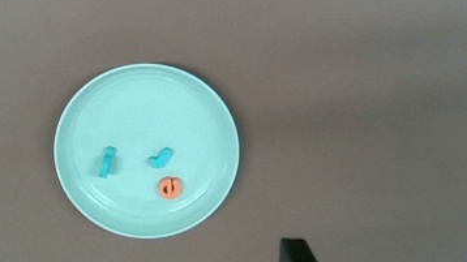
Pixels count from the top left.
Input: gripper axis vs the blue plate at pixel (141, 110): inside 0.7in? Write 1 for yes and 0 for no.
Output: 0
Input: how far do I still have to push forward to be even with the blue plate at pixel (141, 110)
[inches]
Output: 15.3in
